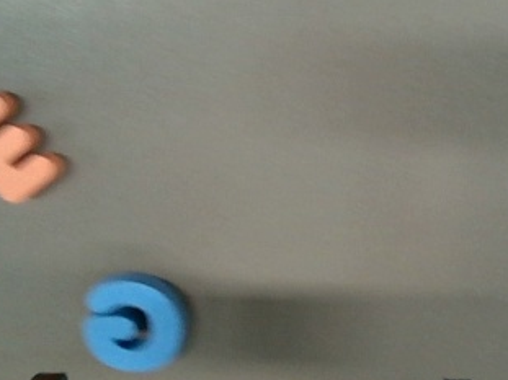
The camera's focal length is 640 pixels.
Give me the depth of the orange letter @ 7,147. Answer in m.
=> The depth is 0.192 m.
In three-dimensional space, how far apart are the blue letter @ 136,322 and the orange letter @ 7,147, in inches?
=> About 2.7 in.
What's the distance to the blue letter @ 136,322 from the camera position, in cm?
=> Close to 20.5 cm.
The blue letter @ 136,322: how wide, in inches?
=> 1.3 in or so.
